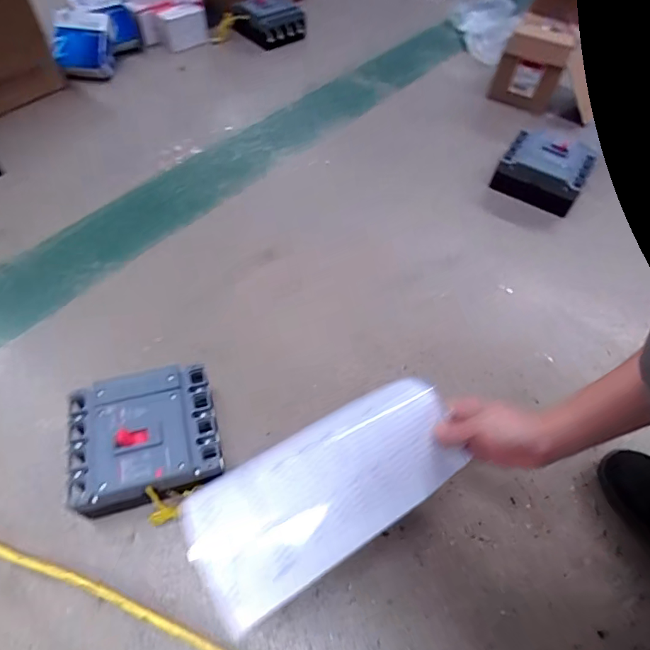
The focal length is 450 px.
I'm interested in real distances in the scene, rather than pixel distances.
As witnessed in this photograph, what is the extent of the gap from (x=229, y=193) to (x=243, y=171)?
0.070m

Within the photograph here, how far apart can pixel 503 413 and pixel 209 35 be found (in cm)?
125.1

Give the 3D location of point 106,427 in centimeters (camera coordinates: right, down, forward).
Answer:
(-25.3, 11.9, 51.8)

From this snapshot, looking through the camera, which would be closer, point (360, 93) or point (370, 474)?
point (370, 474)

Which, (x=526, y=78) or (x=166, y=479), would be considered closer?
(x=166, y=479)

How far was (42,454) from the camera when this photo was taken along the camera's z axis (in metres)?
0.567

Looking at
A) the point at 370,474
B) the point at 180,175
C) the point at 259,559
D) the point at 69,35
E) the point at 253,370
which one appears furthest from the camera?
the point at 69,35

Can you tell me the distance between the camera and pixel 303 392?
0.642 m

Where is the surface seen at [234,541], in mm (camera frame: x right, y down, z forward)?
(-88, 211, 435)

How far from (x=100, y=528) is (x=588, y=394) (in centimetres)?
56.1

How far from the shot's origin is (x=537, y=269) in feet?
2.612

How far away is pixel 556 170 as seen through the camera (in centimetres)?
86.2

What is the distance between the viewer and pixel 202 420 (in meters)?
0.555

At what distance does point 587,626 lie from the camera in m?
0.495

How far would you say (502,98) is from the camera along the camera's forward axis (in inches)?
45.60

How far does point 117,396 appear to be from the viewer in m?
0.538

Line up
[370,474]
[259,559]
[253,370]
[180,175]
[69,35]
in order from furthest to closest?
[69,35], [180,175], [253,370], [370,474], [259,559]

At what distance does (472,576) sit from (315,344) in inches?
14.43

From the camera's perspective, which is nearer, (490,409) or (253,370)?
(490,409)

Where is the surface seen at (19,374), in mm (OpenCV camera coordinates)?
(-434, 71, 634)

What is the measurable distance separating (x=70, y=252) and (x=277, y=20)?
90.1 centimetres

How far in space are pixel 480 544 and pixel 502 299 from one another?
39.5 cm

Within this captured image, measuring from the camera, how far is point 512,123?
111.2 cm
